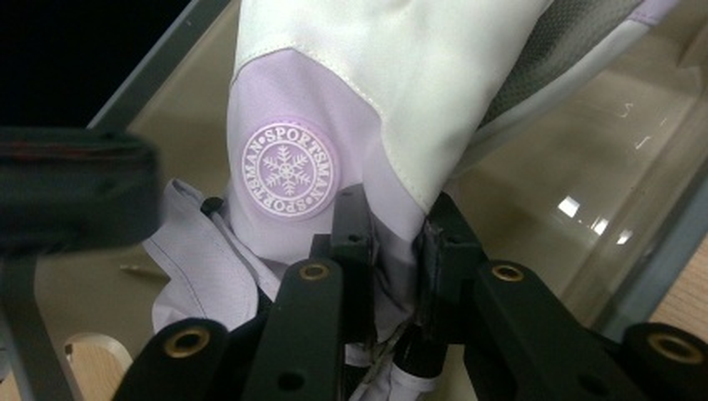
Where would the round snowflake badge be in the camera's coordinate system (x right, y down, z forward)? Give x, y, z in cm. (-1.5, -0.7, 8.8)
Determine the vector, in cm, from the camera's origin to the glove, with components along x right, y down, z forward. (1.0, 1.8, 8.8)
